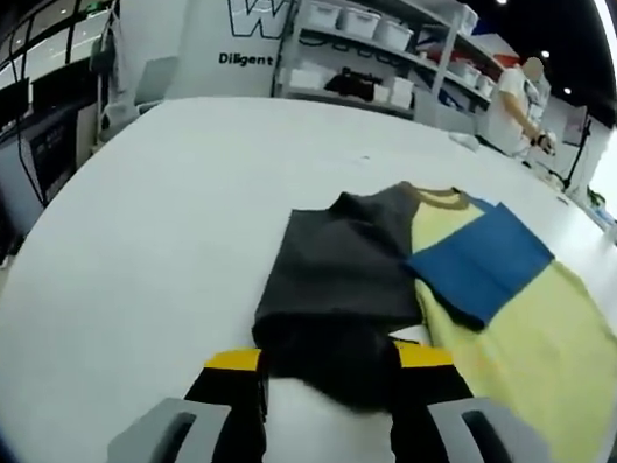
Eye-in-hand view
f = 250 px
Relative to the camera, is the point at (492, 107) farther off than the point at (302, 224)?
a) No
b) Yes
b)
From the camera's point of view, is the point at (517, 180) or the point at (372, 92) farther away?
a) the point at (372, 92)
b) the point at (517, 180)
a)
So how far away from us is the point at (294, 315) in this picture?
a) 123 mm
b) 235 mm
a)
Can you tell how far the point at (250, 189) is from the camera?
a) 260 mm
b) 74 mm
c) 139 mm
a)
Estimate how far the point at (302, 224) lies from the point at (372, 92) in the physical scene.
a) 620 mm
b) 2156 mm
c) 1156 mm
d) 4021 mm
b)
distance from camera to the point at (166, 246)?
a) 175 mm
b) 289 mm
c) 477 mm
a)
